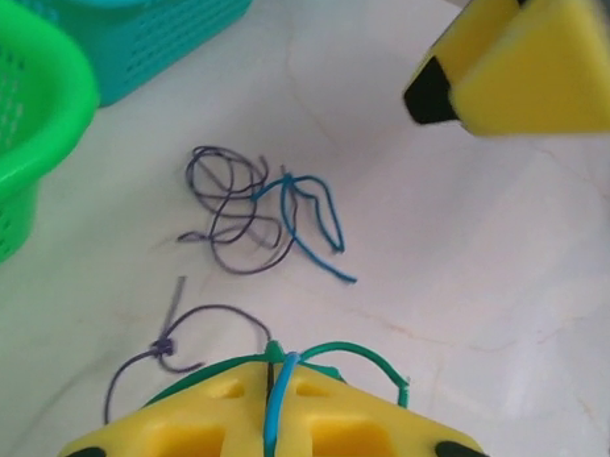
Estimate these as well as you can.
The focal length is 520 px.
Looking at the spot at pixel (486, 296) and the spot at pixel (573, 237), the camera sits closer to the spot at pixel (486, 296).
Looking at the spot at pixel (54, 61) and the spot at pixel (382, 16), the camera sits closer to the spot at pixel (54, 61).
Looking at the spot at pixel (141, 260) and the spot at pixel (461, 250), the camera sits closer to the spot at pixel (141, 260).
Measured in 3D, the distance from the spot at pixel (573, 237) to the spot at pixel (586, 12) is thirty centimetres.
The spot at pixel (586, 12) lies at roughly eleven centimetres from the camera.
The spot at pixel (54, 61) and the spot at pixel (486, 296) are twenty-seven centimetres apart.
